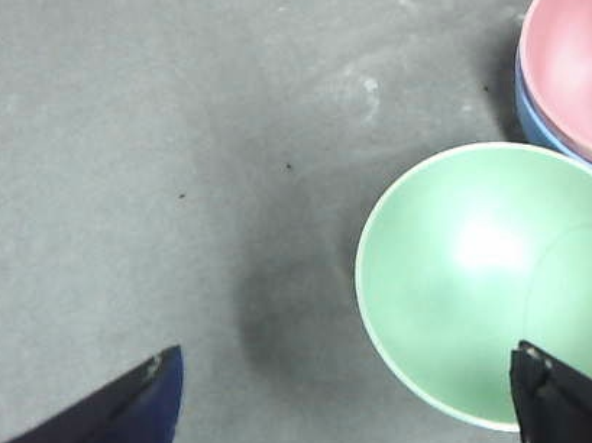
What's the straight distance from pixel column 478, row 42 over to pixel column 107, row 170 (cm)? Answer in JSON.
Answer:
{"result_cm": 27.2}
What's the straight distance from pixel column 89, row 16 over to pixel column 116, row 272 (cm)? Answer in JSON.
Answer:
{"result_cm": 21.3}
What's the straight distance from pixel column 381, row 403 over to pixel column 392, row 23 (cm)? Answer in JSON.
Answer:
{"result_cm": 27.0}
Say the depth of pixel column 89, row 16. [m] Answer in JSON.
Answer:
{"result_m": 0.518}
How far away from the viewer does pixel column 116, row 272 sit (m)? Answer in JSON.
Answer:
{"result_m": 0.428}
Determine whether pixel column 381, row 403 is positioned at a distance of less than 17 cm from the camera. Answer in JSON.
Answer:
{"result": false}
